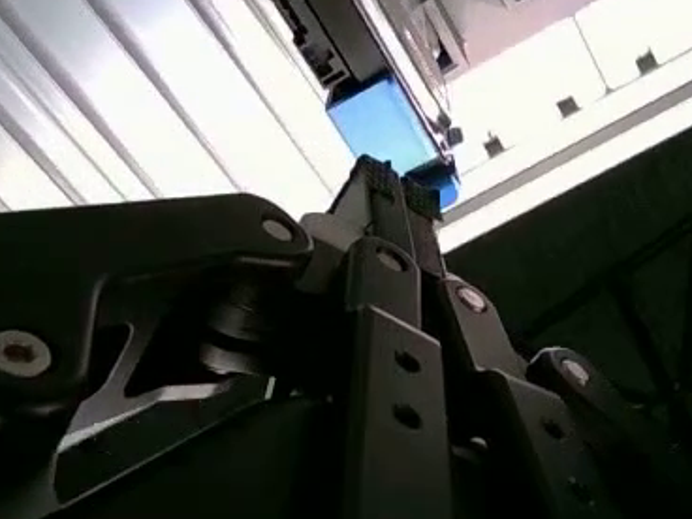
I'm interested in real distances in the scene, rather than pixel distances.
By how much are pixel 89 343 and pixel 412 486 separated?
0.037 meters

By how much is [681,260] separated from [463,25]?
1116 mm

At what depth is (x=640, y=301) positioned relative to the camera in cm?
134.9

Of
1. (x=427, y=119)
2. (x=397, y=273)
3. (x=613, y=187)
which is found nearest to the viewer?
(x=397, y=273)

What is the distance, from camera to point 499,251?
4.313 feet

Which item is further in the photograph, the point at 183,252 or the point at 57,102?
the point at 57,102

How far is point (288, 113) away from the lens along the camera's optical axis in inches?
14.40

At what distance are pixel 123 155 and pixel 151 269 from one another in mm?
305

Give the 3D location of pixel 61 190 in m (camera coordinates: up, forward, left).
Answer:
(0.036, 0.392, 0.150)

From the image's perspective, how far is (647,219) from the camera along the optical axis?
1.270m

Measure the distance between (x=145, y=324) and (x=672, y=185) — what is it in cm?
128.2

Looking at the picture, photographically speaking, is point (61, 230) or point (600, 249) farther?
point (600, 249)

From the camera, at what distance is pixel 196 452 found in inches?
3.01

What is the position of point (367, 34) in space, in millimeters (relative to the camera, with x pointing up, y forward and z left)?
(58, 192, -6)

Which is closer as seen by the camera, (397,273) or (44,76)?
(397,273)

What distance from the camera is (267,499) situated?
2.96 inches

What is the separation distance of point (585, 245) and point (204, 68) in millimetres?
1065

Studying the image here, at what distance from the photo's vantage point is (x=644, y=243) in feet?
4.238

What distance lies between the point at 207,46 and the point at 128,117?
0.183 ft

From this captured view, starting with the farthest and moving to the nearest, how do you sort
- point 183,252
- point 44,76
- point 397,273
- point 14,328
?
point 44,76, point 397,273, point 183,252, point 14,328

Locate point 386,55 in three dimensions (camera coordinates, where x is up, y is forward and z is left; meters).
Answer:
(0.053, 0.195, -0.011)

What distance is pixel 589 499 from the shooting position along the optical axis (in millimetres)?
84

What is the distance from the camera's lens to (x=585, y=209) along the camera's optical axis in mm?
1265
